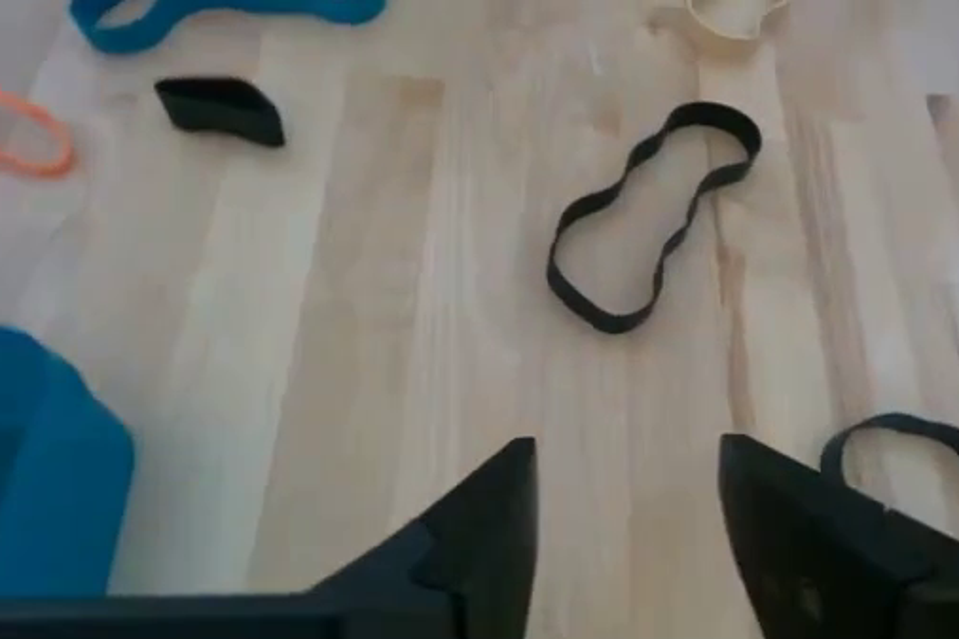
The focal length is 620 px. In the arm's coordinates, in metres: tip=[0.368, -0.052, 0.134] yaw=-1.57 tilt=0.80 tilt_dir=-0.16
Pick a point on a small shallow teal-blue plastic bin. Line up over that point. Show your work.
Small shallow teal-blue plastic bin: pixel (42, 438)
Going straight down, the gripper lands at: (536, 551)
Offset right in the picture ≈ -0.146 m
Offset up in the picture ≈ 0.020 m
Picture right, in the arm's axes = (cos(yaw), sin(yaw)) = (cos(-1.57), sin(-1.57)) = (0.001, -1.000)
Picture up, in the arm's axes = (-sin(yaw), cos(yaw)) = (1.000, 0.001)
Move = offset right × picture right + offset up × picture up = -0.146 × (0.001, -1.000) + 0.020 × (1.000, 0.001) = (0.020, 0.146) m
New position = tip + move = (0.368, -0.052) + (0.020, 0.146) = (0.388, 0.094) m
Distance to move = √(0.020² + 0.146²) = 0.147 m
Lined up before moving (within 0.02 m)? 0.147 ≥ 0.02, so no
